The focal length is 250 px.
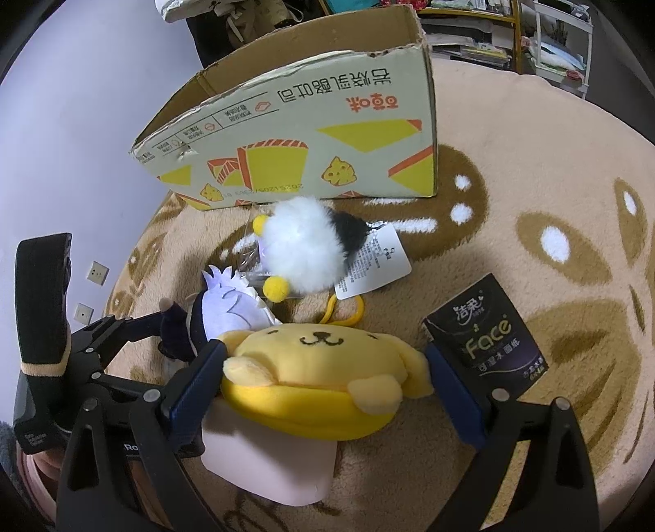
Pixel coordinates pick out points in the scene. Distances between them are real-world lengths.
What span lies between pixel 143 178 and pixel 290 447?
3.865 ft

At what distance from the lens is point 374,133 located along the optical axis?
0.122m

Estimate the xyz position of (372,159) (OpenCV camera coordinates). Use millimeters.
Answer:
(28, -69, 142)

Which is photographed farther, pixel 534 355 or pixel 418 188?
pixel 418 188

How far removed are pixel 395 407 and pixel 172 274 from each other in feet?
0.843

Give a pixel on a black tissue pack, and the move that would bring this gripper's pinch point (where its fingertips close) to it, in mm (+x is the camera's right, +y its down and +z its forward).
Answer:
(487, 344), offset (77, -2, -29)

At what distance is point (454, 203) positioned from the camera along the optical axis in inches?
6.24

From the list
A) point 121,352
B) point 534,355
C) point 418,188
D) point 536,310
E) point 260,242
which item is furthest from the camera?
point 121,352

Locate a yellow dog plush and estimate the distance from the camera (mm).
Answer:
(324, 368), 93 mm

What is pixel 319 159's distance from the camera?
151 millimetres

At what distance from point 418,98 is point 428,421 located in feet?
0.552

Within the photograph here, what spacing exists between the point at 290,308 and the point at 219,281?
5.3 cm

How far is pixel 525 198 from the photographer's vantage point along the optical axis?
0.138 m

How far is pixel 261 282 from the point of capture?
18.5 cm

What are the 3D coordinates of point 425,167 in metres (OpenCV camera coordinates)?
(0.061, -0.065, 0.138)

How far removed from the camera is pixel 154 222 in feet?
1.074

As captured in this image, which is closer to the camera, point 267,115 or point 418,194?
point 267,115

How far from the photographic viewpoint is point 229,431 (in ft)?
0.333

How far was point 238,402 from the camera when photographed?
0.304 ft
